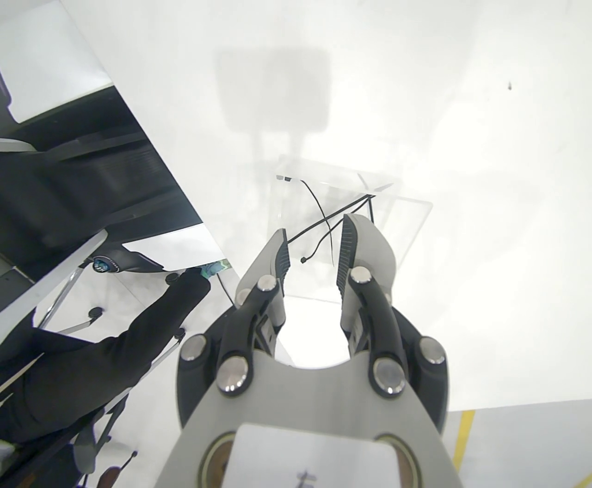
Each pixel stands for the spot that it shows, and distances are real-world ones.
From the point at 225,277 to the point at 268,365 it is 44.6 in.
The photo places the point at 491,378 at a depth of 10.9 in.
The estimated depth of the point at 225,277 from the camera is 42.4 in.
